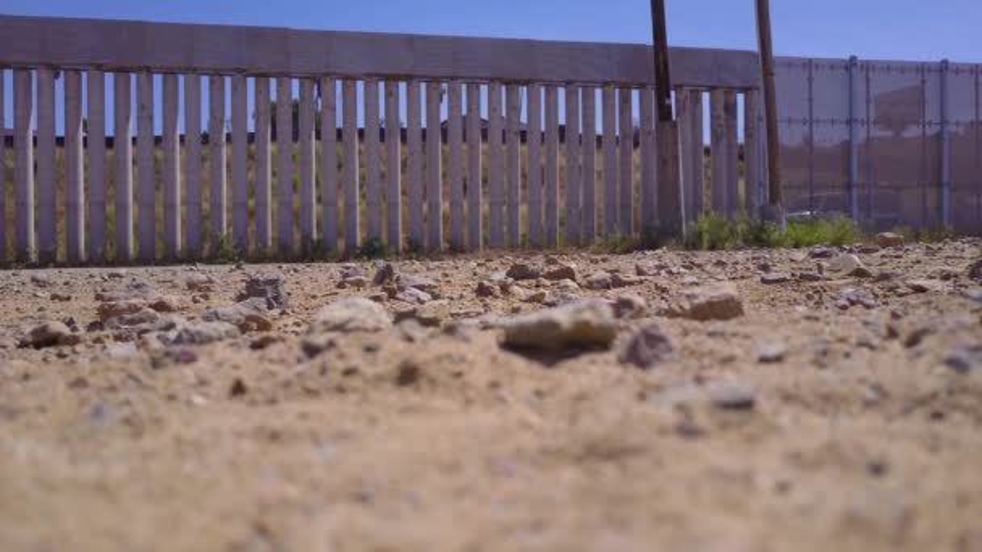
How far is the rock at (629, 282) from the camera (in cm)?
638.7
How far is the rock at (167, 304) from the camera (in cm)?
582.0
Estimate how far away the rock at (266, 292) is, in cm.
600.0
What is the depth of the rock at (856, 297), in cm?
467.2
